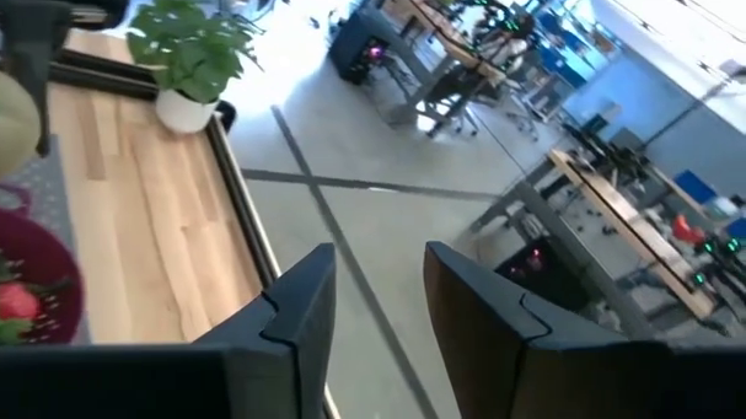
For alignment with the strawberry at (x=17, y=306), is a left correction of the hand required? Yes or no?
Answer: Yes
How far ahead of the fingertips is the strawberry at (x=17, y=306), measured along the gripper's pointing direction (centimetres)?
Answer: About 9.7 centimetres
